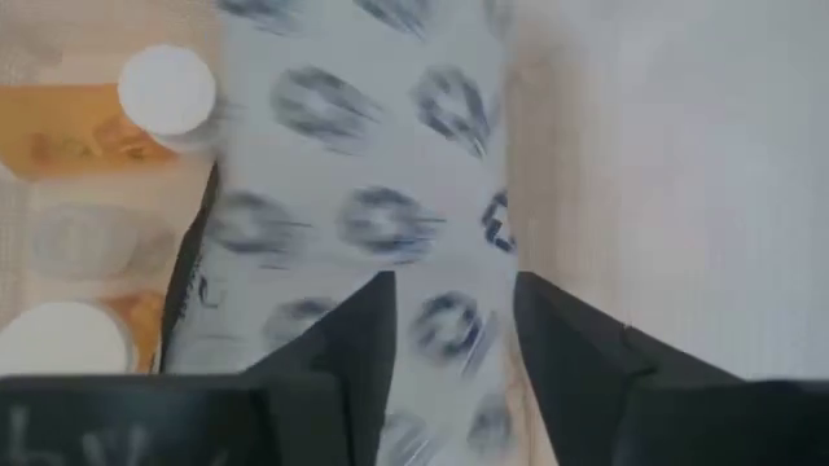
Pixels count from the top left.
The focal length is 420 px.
What's the forward offset of the white cap near [58, 328] from the fingertips along the tool axis in m? Roughly 0.022 m.
Is the white cap near [58, 328] left or right of the gripper, and by how much in m? 0.129 m to the left.
Relative to the claw's center line in the wrist camera, how far up or down is the white cap near [58, 328] in m? 0.022 m down.
